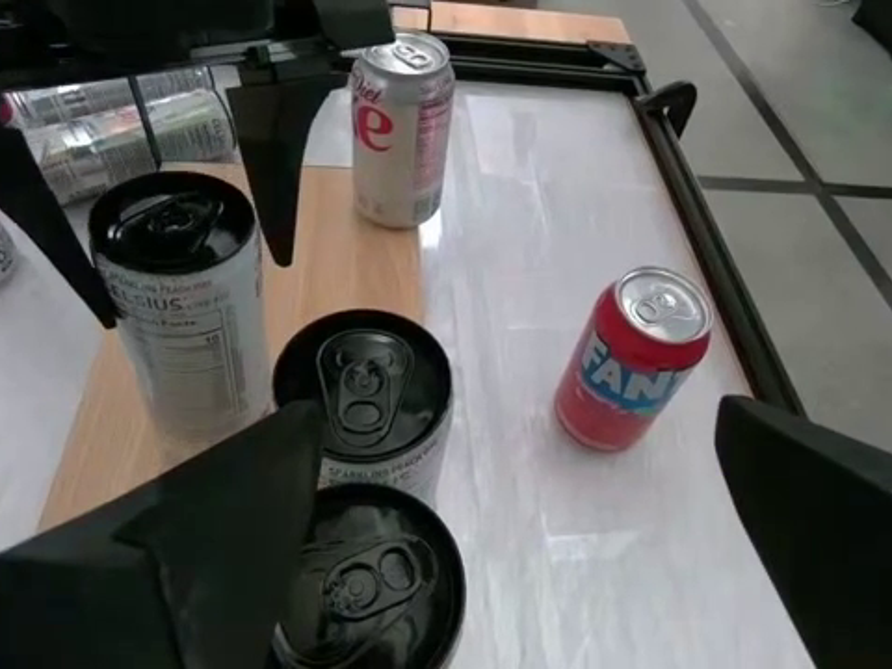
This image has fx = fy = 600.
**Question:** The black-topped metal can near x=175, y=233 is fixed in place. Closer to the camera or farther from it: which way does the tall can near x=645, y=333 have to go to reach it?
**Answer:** closer

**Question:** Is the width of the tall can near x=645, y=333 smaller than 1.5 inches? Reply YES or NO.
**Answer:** NO

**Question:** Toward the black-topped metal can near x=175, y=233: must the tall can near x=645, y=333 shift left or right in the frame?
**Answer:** left

